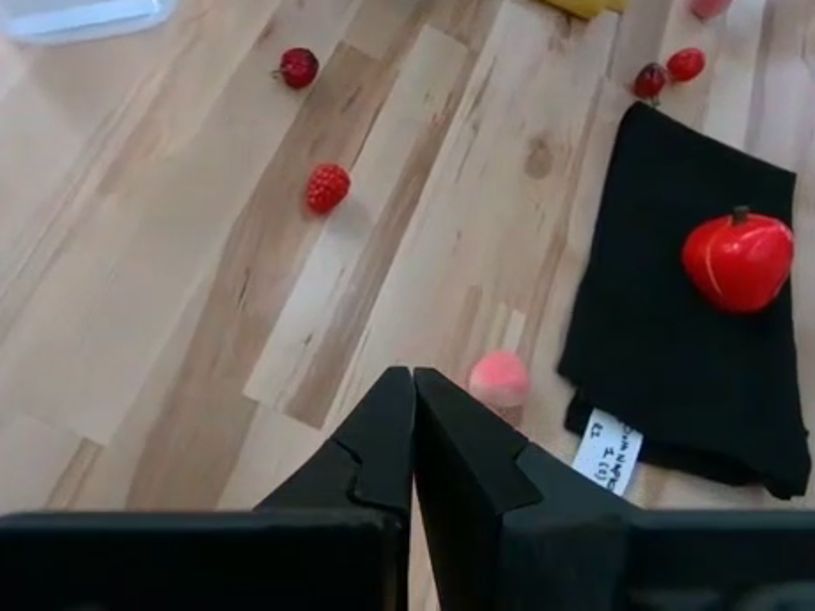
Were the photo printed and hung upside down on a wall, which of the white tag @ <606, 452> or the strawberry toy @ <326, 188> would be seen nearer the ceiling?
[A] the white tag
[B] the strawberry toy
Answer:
[A]
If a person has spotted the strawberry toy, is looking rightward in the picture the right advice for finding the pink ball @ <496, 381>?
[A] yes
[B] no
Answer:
[A]
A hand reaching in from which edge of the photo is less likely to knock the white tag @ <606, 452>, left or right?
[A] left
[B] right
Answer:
[A]
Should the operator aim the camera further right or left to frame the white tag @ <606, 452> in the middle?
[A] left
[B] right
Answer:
[B]
